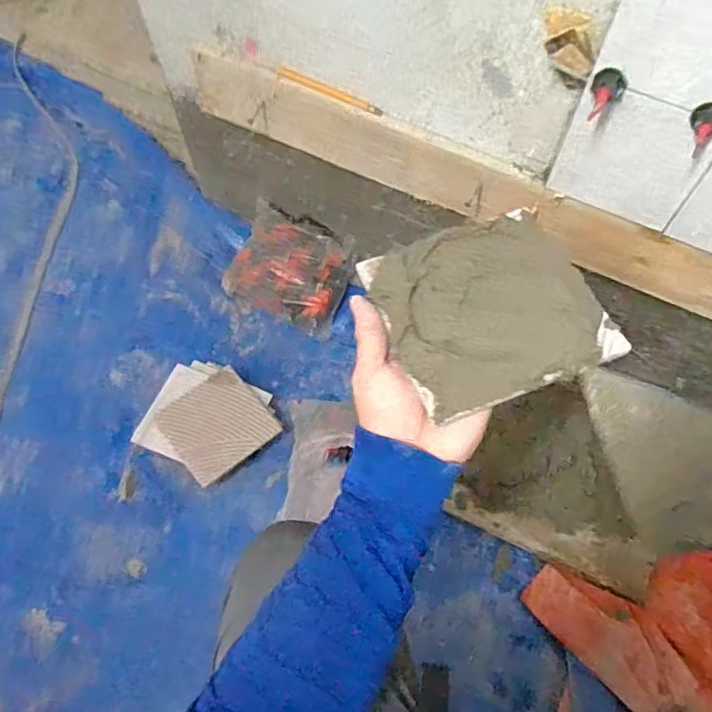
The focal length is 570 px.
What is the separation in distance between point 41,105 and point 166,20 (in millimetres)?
666

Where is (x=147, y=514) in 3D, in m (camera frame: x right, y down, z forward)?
(-0.332, 0.256, 0.908)

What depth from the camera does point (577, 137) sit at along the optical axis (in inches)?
25.05

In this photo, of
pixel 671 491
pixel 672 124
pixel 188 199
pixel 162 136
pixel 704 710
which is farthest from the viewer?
pixel 162 136

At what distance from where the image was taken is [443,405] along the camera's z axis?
36.8cm

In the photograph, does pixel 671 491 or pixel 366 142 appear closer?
pixel 671 491

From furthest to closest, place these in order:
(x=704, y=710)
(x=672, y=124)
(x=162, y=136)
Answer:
1. (x=162, y=136)
2. (x=704, y=710)
3. (x=672, y=124)

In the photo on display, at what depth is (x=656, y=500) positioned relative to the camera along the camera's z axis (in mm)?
362

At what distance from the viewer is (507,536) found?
879 millimetres

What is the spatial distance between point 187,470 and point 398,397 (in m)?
0.63

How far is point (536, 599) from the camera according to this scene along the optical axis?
0.84m

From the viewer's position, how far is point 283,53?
80.0 cm

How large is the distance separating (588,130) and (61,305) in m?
0.94

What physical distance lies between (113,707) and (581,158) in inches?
38.04

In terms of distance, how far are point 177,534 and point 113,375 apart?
31.9 cm

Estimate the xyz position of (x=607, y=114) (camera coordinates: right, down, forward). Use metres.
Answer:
(0.264, -0.251, 0.600)

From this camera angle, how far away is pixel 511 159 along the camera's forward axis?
736mm

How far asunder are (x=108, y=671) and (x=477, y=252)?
810 millimetres

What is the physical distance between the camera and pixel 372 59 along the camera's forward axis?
0.74m

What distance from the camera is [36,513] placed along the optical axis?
0.92 meters

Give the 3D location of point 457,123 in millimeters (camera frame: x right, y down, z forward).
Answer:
(131, -296, 742)

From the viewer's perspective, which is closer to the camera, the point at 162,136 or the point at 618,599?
the point at 618,599

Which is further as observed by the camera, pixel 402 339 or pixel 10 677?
pixel 10 677
